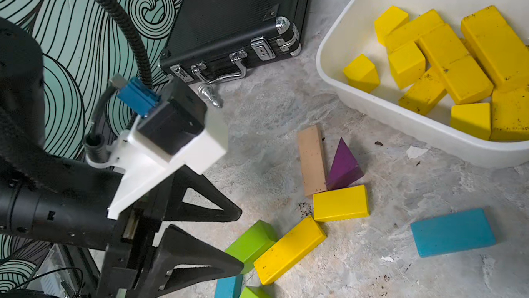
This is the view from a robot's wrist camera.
Tapping the blue block at column 459, row 231 on its left edge sends it which way, away from the centre or toward the centre of the image?
away from the centre
If you nudge a selection box from the blue block at column 459, row 231 to the yellow block at column 306, row 236 on this image using arrow keys, do you press left or right?
left
